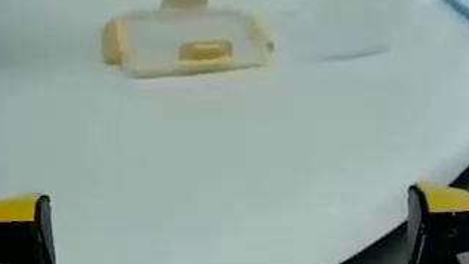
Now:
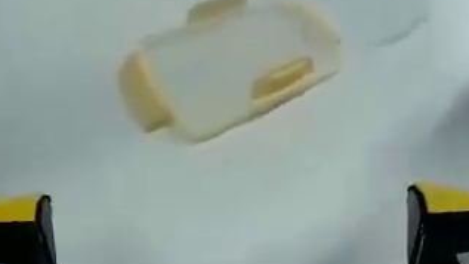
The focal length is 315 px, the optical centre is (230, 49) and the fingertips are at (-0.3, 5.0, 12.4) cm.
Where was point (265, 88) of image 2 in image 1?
[189, 54]
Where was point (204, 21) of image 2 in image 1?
[174, 9]
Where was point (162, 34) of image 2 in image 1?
[142, 11]
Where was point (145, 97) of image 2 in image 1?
[112, 44]
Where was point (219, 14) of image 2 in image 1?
[186, 7]
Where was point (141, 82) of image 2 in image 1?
[113, 35]
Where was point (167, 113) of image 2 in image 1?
[122, 57]
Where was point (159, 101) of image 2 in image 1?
[119, 48]
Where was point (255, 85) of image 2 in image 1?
[181, 50]
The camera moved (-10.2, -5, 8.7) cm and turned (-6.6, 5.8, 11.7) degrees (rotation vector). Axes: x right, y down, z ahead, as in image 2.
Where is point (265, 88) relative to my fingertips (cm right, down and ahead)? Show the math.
Same point in image 1: (189, 54)
Lens distortion: small
With the camera's turn undone = (189, 54) rotated by (6.6, -5.8, -11.7) degrees = (154, 29)
Disparity in x = 154 - 265 = -111 px
Pixels from centre = 154 - 230 = -76 px
Depth = (focal length × move right - pixels from centre × move ahead) / disparity = (315 × (-10.2) - (-76) × 8.7) / (-111) = (-3213 - (-661.2)) / (-111) = -2551.8 / (-111) = 23.0 cm
Right of the camera = (x - centre x) × depth / focal length = (265 - 230) × 23.0 / 315 = 2.6 cm
Down from the camera = (y - centre y) × depth / focal length = (88 - 49) × 23.0 / 315 = 2.8 cm
Offset = (right, down, depth) - fingertips = (2.6, 2.8, 23.0) - (-0.3, 5.0, 12.4) = (2.9, -2.2, 10.6) cm
Between the fingers? no
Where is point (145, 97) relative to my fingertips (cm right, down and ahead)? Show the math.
Same point in image 1: (112, 44)
Lens distortion: too large to triangulate
Depth by eye ≈ 23.2 cm
Right of the camera ≈ -6.5 cm
Down from the camera ≈ 3.6 cm
Offset = (right, down, depth) - fingertips = (-6.5, 3.6, 23.2) - (-0.3, 5.0, 12.4) = (-6.2, -1.4, 10.8) cm
Between the fingers? no
